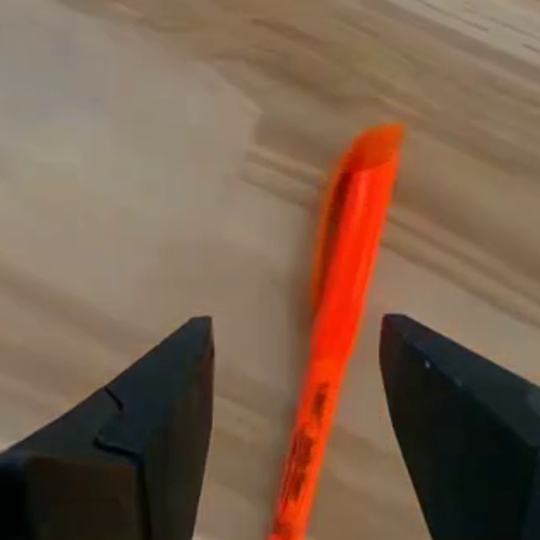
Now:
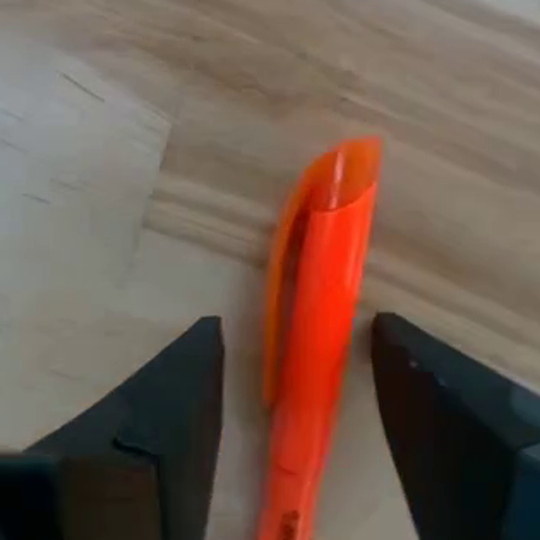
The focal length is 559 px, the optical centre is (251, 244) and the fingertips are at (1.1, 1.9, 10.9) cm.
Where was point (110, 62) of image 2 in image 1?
[228, 70]
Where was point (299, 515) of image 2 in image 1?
[329, 383]
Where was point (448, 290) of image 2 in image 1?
[450, 240]
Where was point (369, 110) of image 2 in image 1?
[399, 109]
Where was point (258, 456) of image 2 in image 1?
[300, 350]
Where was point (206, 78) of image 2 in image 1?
[288, 82]
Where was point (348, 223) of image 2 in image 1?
[374, 195]
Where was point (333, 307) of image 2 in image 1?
[359, 256]
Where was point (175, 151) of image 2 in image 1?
[264, 130]
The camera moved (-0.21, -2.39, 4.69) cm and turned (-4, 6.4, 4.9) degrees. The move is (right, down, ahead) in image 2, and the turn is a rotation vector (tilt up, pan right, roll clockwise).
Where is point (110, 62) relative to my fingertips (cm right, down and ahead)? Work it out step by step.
Same point in image 1: (228, 70)
Lens distortion: small
Corrected for the turn = (228, 70) rotated by (4, -6.4, -4.9) degrees = (146, 29)
Shift in x = 146 - 110 = 36 px
Pixels from centre = 146 - 251 = -105 px
Depth = (focal length * move right - pixels from centre * move ahead) / shift = (559 * (-0.21) - (-105) * 4.69) / 36 = (-117.39 - (-492.45)) / 36 = 375.06 / 36 = 10.4 cm
Right of the camera = (x - centre x) * depth / focal length = (110 - 251) * 10.4 / 559 = -2.6 cm
Down from the camera = (y - centre y) * depth / focal length = (62 - 244) * 10.4 / 559 = -3.4 cm
Offset = (right, down, depth) - fingertips = (-2.6, -3.4, 10.4) - (1.1, 1.9, 10.9) = (-3.7, -5.3, -0.5) cm
Would closing now pinch that exact spot? no
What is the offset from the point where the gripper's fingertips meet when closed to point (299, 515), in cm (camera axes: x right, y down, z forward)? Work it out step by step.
Same point in image 1: (329, 383)
Lens distortion: small
Corrected for the turn = (329, 383) rotated by (4, -6.4, -4.9) degrees = (275, 337)
Shift in y = 337 - 515 = -178 px
Pixels from centre = 337 - 244 = 93 px
Depth = (focal length * move down - pixels from centre * move ahead) / shift = (559 * (-2.39) - 93 * 4.69) / (-178) = (-1336.01 - 436.17) / (-178) = -1772.18 / (-178) = 10.0 cm
Right of the camera = (x - centre x) * depth / focal length = (299 - 251) * 10.0 / 559 = 0.9 cm
Down from the camera = (y - centre y) * depth / focal length = (515 - 244) * 10.0 / 559 = 4.8 cm
Offset = (right, down, depth) - fingertips = (0.9, 4.8, 10.0) - (1.1, 1.9, 10.9) = (-0.2, 2.9, -0.9) cm
Would closing now pinch that exact spot? no
